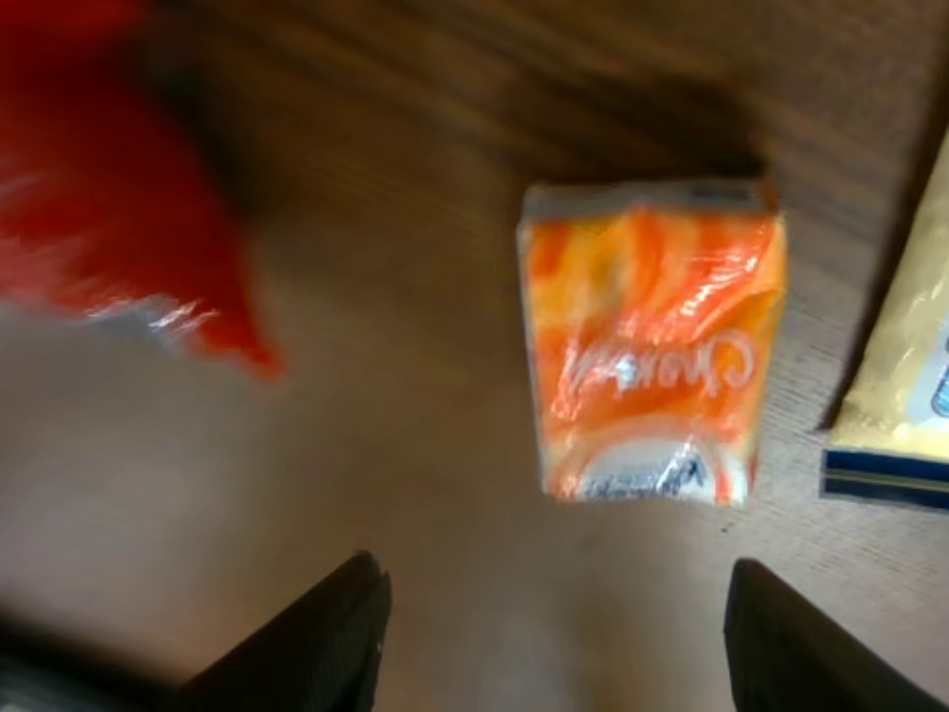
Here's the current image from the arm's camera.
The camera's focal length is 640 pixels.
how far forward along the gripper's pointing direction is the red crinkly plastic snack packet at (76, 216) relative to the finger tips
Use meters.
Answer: 0.05 m
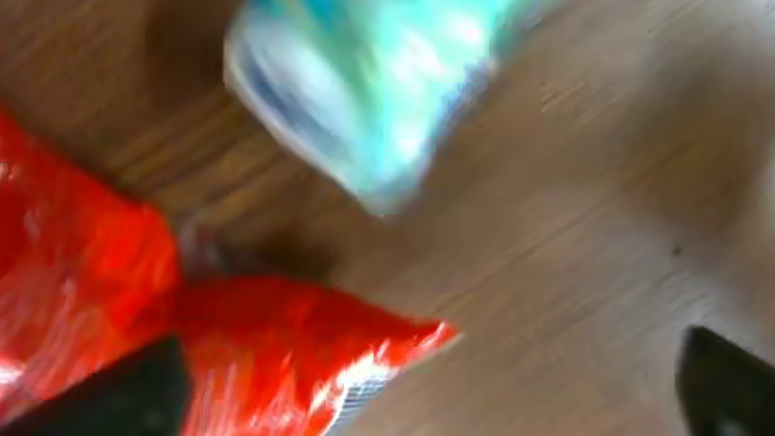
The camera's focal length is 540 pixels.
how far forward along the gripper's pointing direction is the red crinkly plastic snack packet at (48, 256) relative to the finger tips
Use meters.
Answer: 0.03 m
